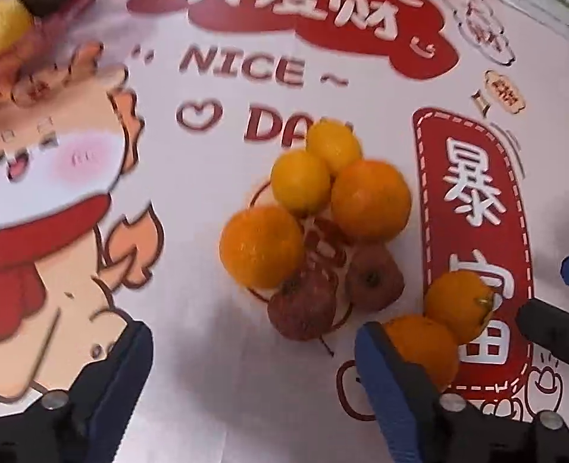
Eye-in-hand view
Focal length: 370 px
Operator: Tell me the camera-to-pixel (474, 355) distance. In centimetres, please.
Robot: 18.8 centimeters
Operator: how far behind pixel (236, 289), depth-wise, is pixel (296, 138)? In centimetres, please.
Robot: 4.3 centimeters
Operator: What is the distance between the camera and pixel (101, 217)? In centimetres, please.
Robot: 19.0 centimeters
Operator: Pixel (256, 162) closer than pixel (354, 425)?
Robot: No
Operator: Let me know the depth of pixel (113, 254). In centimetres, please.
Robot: 18.2 centimeters
